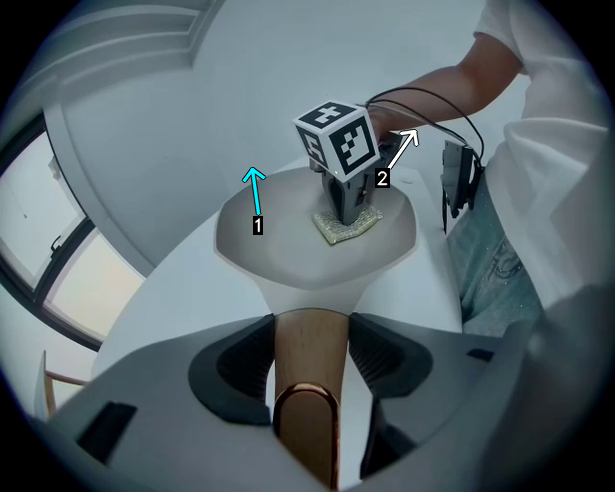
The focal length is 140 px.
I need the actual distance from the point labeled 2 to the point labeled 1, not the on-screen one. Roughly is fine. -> 1037 mm.
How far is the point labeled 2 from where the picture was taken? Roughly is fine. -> 463 mm.
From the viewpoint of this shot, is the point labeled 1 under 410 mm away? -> No.
